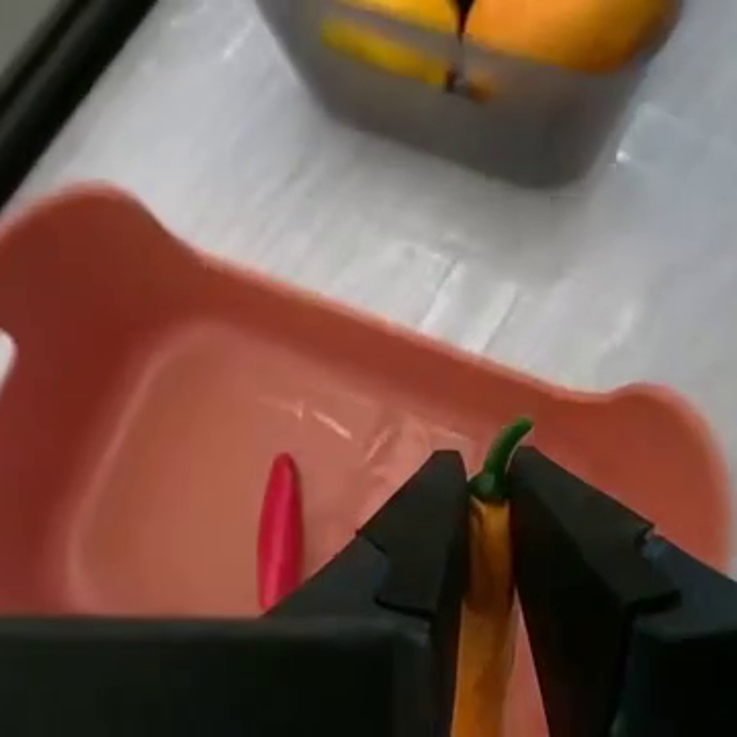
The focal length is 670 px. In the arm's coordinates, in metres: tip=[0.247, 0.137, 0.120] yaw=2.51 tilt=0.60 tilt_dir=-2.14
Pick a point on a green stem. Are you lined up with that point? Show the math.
Green stem: at (490, 486)
Spot straight below the gripper: (470, 521)
Error right in the picture ≈ 0.000 m
Error up in the picture ≈ 0.000 m
Picture right, in the arm's axes = (cos(yaw), sin(yaw)) = (cos(2.51), sin(2.51)) = (-0.807, 0.590)
Picture up, in the arm's axes = (-sin(yaw), cos(yaw)) = (-0.590, -0.807)
Move = error right × picture right + error up × picture up = 0.000 × (-0.807, 0.590) + 0.000 × (-0.590, -0.807) = (0.000, 0.000) m
Goal = tip + move = (0.247, 0.137) + (0.000, 0.000) = (0.247, 0.137) m
Distance to move = √(0.000² + 0.000²) = 0.000 m
Lined up (within 0.02 m)? 0.000 < 0.02, so yes
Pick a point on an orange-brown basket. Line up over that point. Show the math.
Orange-brown basket: at (54, 492)
Spot straight below the gripper: (470, 521)
Error right in the picture ≈ -0.143 m
Error up in the picture ≈ 0.008 m
Picture right, in the arm's axes = (cos(yaw), sin(yaw)) = (cos(2.51), sin(2.51)) = (-0.807, 0.590)
Picture up, in the arm's axes = (-sin(yaw), cos(yaw)) = (-0.590, -0.807)
Move = error right × picture right + error up × picture up = -0.143 × (-0.807, 0.590) + 0.008 × (-0.590, -0.807) = (0.111, -0.091) m
Goal = tip + move = (0.247, 0.137) + (0.111, -0.091) = (0.358, 0.046) m
Distance to move = √(0.111² + (-0.091)²) = 0.144 m
Lined up before moving (within 0.02 m)? 0.144 ≥ 0.02, so no
